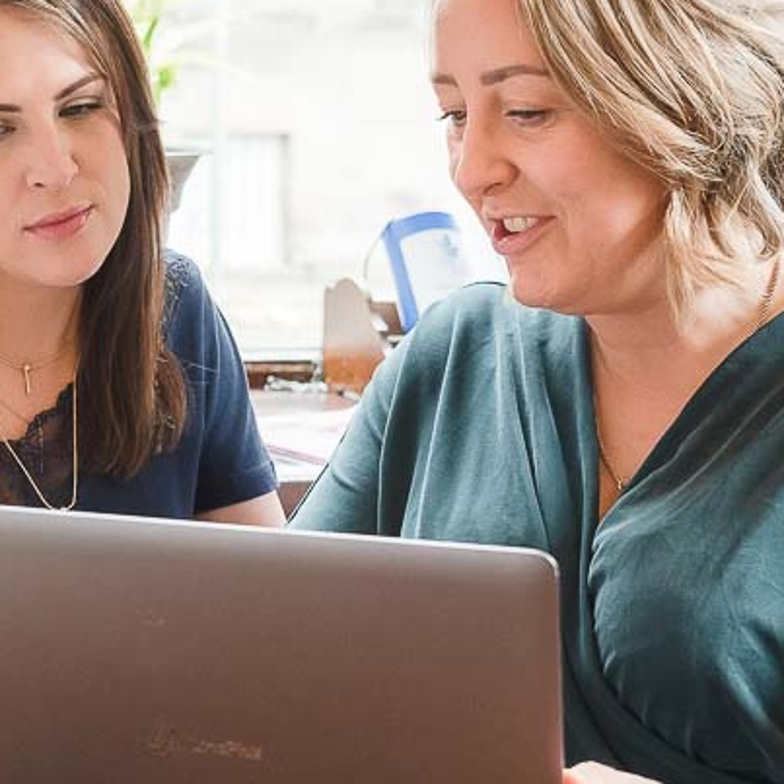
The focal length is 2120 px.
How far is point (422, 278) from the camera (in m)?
2.922
